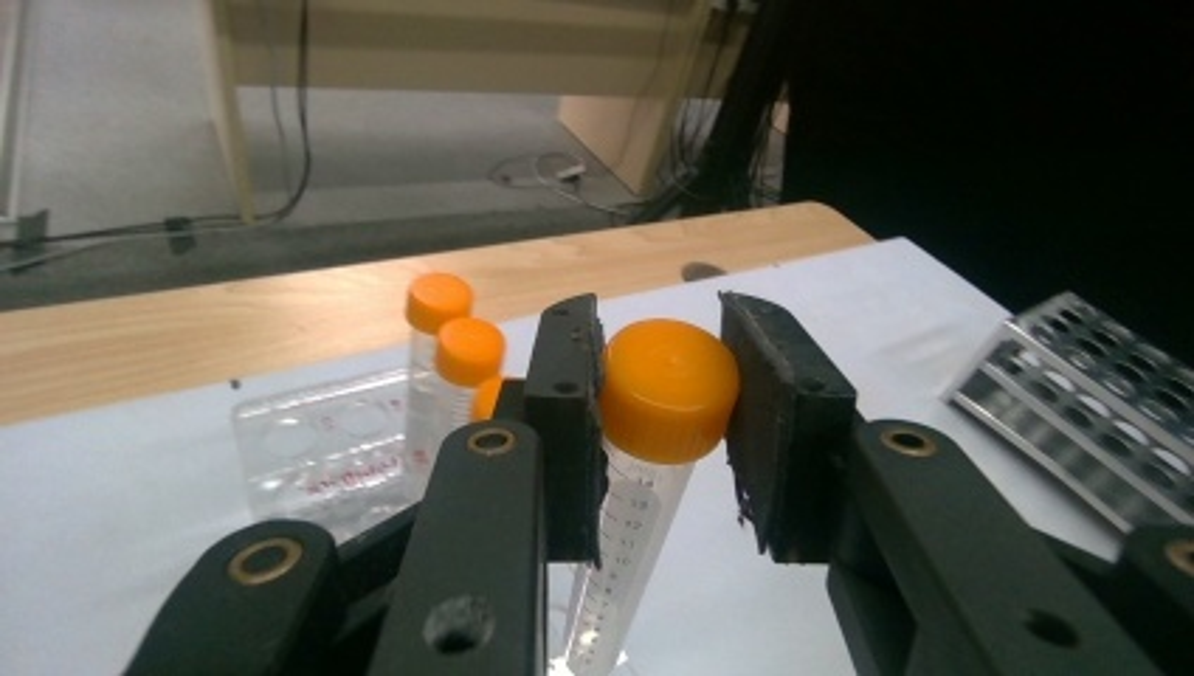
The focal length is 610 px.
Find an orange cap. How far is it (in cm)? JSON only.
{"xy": [668, 392], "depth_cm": 8.7}
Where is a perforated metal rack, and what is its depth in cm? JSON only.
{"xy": [1079, 392], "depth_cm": 37.1}
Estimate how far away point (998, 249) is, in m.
1.075
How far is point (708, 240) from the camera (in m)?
0.557
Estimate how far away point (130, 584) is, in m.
0.220
